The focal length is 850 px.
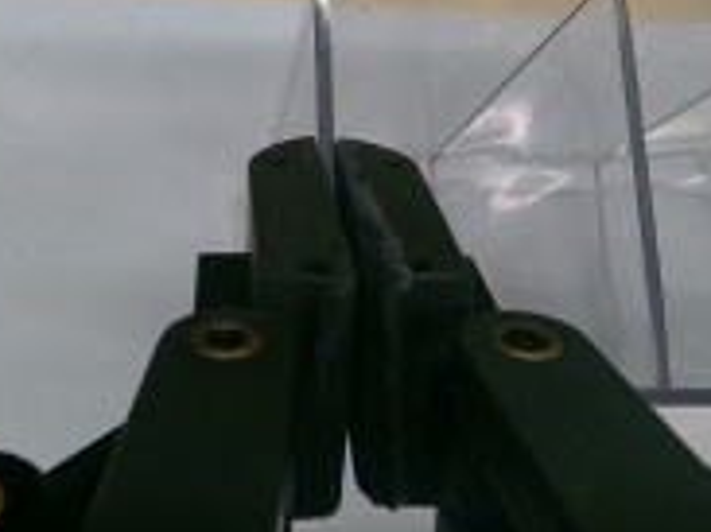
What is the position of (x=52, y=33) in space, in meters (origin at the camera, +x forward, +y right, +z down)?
(0.214, -0.081, -0.062)

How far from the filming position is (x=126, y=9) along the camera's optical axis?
0.220m

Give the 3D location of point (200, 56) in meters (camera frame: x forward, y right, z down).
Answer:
(0.219, -0.042, -0.056)

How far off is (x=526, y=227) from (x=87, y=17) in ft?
0.419

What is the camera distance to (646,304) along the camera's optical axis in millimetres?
216

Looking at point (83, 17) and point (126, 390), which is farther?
point (83, 17)

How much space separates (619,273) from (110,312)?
12.5 centimetres

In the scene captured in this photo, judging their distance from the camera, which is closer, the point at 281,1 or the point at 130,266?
the point at 130,266

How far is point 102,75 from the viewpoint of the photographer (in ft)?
0.697

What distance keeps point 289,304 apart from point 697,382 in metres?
0.158

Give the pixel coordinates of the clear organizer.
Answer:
(689,157)

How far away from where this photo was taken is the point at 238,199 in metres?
0.208

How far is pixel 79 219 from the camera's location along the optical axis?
0.199m

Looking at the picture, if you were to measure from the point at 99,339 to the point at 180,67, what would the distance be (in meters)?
0.075

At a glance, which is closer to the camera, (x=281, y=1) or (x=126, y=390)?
(x=126, y=390)

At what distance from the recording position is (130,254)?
0.198 m

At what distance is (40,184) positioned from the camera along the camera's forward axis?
20.0cm

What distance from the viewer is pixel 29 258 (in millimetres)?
194
